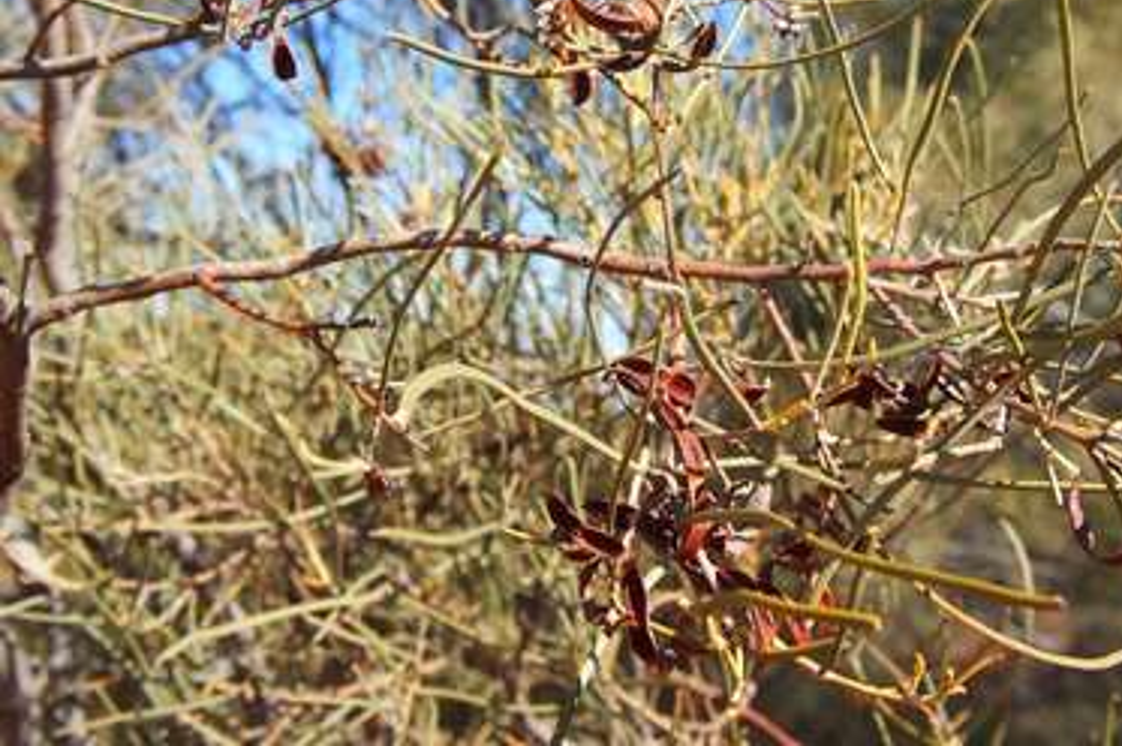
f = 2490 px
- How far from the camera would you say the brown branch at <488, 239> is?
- 0.458 meters
